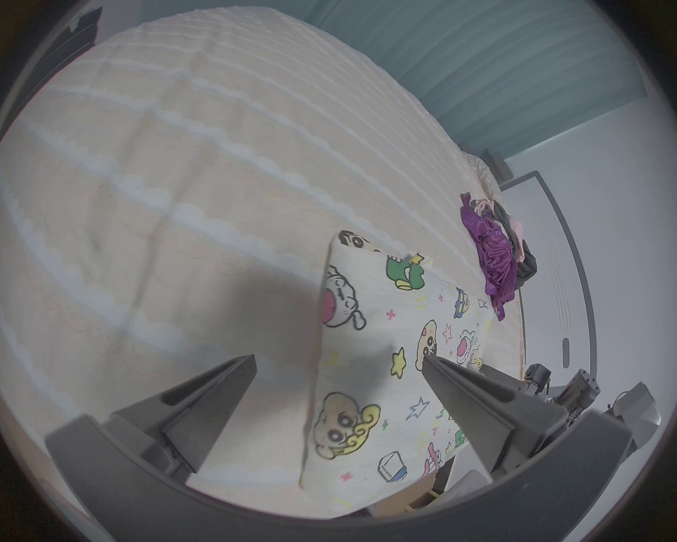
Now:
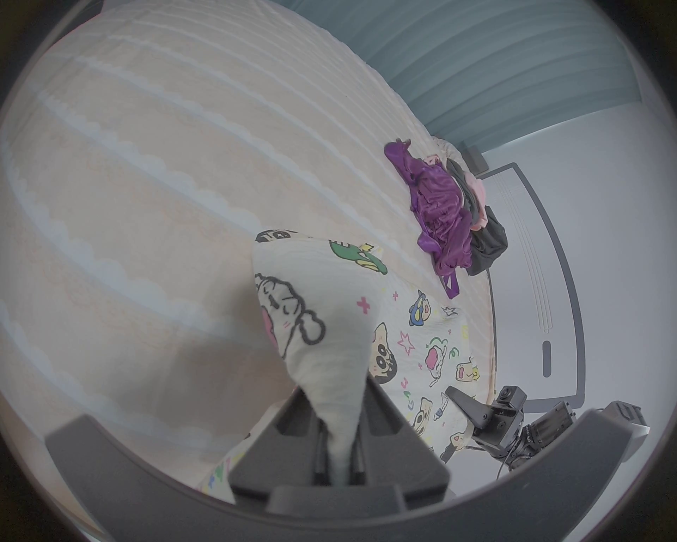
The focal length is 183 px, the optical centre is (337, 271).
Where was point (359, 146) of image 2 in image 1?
[456, 230]
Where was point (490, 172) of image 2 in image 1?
[514, 181]
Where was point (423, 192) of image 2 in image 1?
[486, 249]
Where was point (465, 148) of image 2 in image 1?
[489, 155]
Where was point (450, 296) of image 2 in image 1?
[499, 319]
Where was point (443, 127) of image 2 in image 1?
[468, 137]
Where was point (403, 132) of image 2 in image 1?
[458, 177]
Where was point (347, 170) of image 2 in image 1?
[459, 261]
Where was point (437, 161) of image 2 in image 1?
[486, 206]
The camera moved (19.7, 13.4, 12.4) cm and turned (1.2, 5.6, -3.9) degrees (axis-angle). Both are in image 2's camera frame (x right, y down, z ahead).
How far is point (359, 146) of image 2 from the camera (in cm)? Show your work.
In image 1: (456, 230)
Lens distortion: too large to triangulate
Depth by eye ≈ 25.8 cm
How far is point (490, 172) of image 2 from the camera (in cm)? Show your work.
In image 1: (514, 181)
Lens distortion: too large to triangulate
Depth by eye ≈ 99.4 cm
